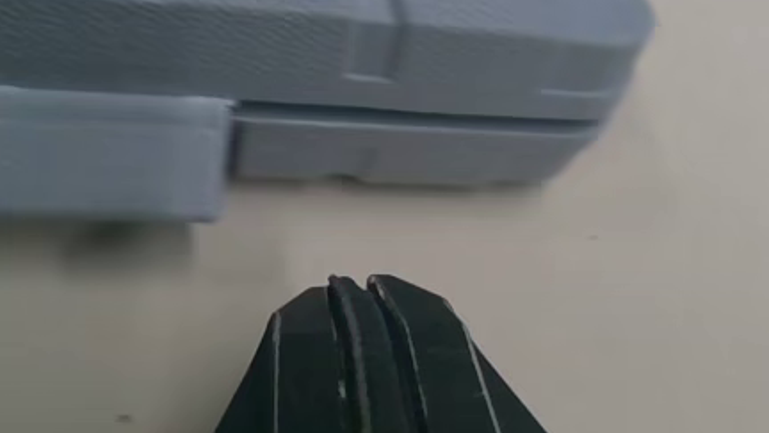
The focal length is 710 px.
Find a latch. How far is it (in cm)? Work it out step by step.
Position in the image: (98, 154)
Edge pixels: (98, 220), (105, 93)
Apparent size = √((105 - 98)² + (220 - 93)²) = 127 px
True size ≈ 1.9 cm
Depth = focal length × true size / apparent size = 710 × 1.9 / 127 = 10.6 cm
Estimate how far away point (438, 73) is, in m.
0.116
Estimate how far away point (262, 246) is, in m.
0.128
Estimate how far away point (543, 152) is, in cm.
13.7
